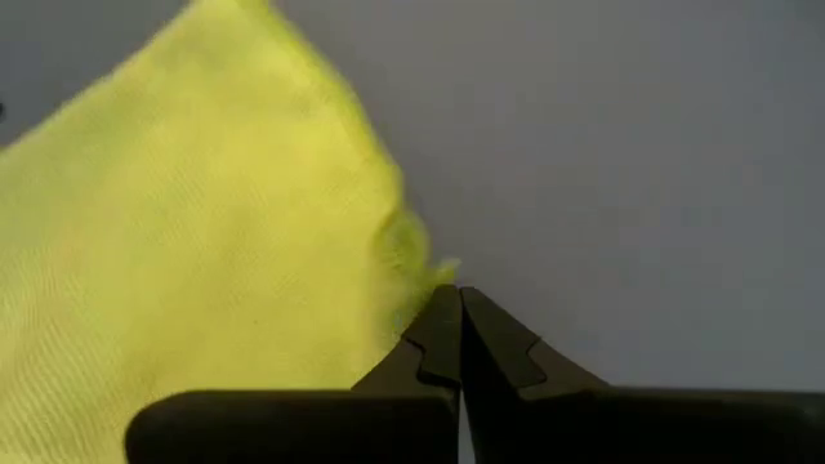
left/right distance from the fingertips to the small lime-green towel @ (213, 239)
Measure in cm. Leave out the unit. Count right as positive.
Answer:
-7.5
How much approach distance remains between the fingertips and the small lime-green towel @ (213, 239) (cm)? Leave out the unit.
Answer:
3.0
